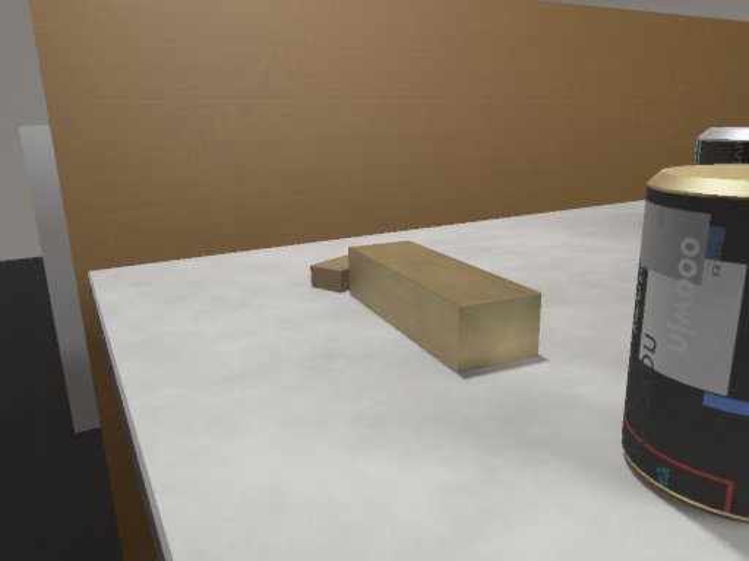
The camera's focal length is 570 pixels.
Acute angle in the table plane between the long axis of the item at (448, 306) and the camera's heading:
23°
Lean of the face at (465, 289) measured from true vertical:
90°
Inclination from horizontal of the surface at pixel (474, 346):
90°
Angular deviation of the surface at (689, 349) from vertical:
0°
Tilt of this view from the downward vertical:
74°
